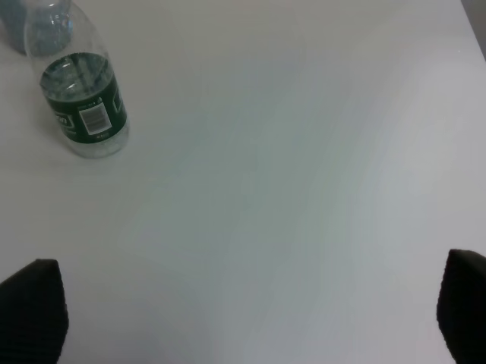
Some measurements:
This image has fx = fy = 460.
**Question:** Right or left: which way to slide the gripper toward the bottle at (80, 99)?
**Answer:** left

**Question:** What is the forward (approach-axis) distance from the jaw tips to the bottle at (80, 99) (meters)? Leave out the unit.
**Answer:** 0.243

